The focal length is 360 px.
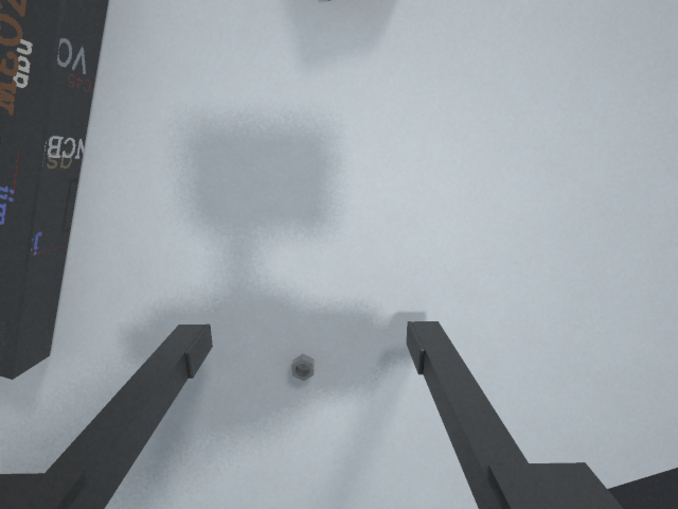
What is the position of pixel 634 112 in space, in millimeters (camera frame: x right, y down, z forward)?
(114, -54, 139)

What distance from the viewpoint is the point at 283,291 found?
159 millimetres

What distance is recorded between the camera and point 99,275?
0.521ft

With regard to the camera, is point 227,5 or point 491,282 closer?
point 227,5

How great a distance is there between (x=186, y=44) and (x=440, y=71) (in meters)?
0.096

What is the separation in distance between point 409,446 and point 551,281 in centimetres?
10.3

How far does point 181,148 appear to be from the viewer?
14.5cm

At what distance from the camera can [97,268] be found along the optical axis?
0.158 meters

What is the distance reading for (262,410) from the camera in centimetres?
17.3

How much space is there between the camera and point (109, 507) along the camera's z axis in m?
0.189

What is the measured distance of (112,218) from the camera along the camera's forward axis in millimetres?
153

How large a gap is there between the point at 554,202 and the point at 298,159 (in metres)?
0.106

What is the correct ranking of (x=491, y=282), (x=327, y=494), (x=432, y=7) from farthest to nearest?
1. (x=327, y=494)
2. (x=491, y=282)
3. (x=432, y=7)

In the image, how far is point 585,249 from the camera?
0.152 metres

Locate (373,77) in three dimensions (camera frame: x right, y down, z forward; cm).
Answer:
(1.3, -6.7, 13.7)

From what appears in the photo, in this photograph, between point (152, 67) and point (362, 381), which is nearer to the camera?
point (152, 67)

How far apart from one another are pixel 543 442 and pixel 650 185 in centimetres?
12.6
